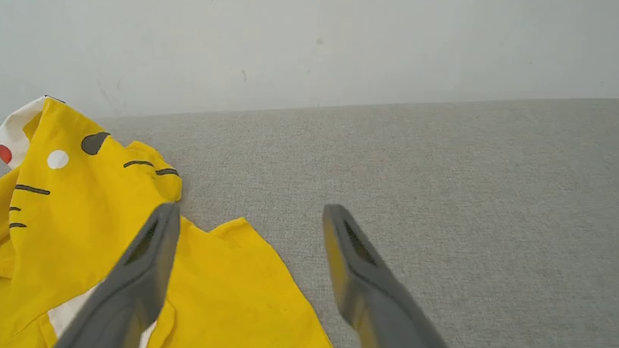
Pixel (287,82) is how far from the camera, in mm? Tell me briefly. I'd say 632 mm.
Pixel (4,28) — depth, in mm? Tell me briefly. The camera is 559 mm from pixel (4,28).
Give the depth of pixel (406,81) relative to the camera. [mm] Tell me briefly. That's 634 mm.
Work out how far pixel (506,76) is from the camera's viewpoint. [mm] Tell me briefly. Somewhere near 631 mm.
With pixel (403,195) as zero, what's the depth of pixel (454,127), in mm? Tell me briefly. Approximately 104 mm.
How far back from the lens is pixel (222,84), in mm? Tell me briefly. About 632 mm from the camera.
